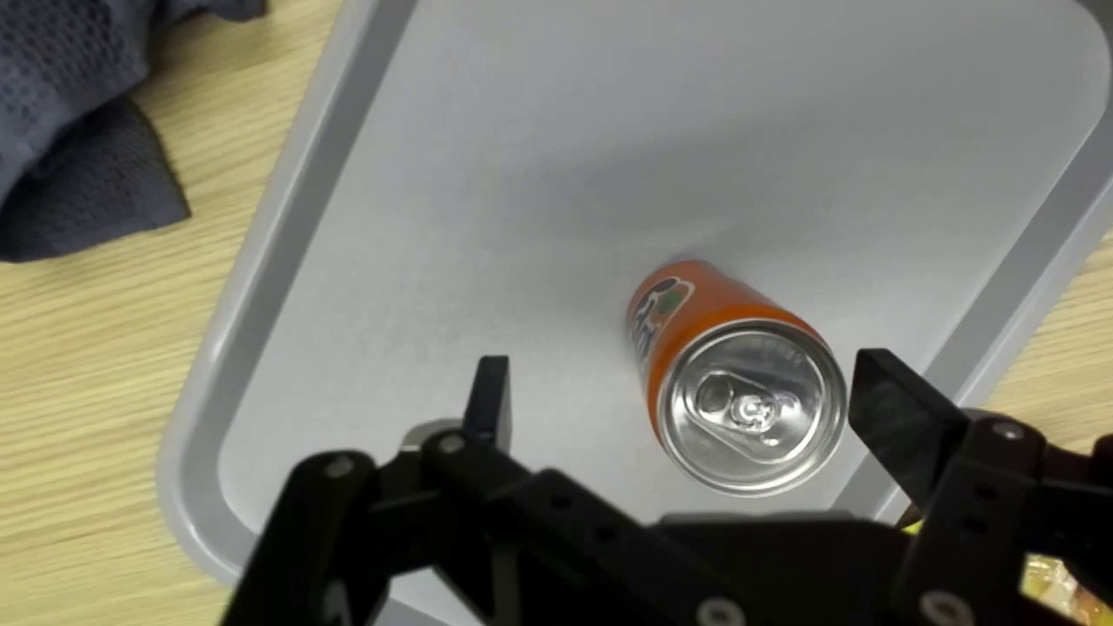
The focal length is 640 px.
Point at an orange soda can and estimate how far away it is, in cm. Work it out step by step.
Location: (743, 385)
Endpoints: (676, 463), (777, 304)
Size in the image = √((777 − 676)² + (463 − 304)²) = 188 px
Real size ≈ 5.9 cm
Distance from the camera = focal length × real size ÷ size in the image = 640 × 5.9 ÷ 188 = 20.1 cm
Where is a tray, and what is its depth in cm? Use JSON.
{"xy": [852, 146], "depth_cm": 26.9}
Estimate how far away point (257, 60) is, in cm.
26.7
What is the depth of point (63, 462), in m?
0.31
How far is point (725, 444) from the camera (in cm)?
19.9
